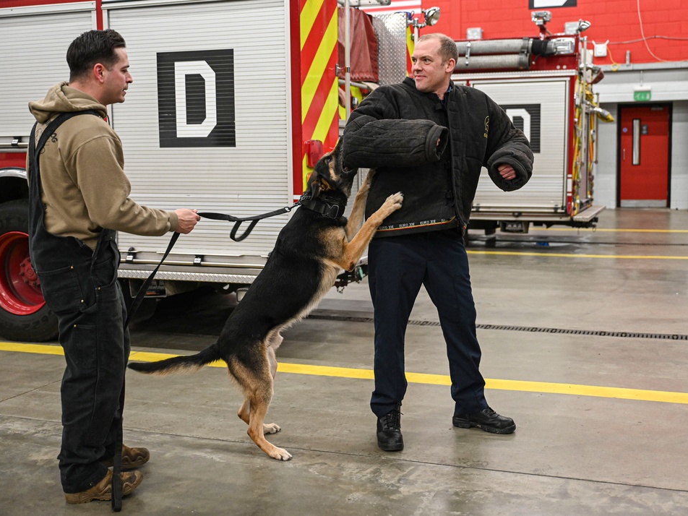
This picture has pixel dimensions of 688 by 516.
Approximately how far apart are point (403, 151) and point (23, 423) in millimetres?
2623

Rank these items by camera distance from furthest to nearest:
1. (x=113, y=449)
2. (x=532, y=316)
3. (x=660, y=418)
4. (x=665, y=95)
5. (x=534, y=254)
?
(x=665, y=95)
(x=534, y=254)
(x=532, y=316)
(x=660, y=418)
(x=113, y=449)

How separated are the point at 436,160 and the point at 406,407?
159 cm

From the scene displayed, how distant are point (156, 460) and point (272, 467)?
0.59 meters

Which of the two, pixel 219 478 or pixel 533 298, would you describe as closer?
pixel 219 478

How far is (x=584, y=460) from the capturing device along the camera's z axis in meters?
3.55

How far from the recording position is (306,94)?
5302 millimetres

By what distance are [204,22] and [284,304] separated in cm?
264

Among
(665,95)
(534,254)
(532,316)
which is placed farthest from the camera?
(665,95)

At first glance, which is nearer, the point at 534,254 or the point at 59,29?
the point at 59,29

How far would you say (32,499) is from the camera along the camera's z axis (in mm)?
3254

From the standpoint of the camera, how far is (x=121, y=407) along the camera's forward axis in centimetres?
339

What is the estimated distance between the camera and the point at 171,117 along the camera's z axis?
554 cm

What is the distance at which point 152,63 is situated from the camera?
18.1 ft

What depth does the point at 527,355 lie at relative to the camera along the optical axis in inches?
217

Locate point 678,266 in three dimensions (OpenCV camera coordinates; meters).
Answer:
(4.35, 0.11, 9.59)

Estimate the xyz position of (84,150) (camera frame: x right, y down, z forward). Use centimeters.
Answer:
(-102, -42, 291)

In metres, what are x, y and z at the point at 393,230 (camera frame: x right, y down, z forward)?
(0.25, -0.14, 3.75)

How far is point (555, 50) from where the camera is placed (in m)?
11.0

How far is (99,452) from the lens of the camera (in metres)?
3.21

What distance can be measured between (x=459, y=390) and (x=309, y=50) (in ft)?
8.86

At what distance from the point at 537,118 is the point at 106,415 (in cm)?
949

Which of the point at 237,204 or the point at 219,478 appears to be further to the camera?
the point at 237,204
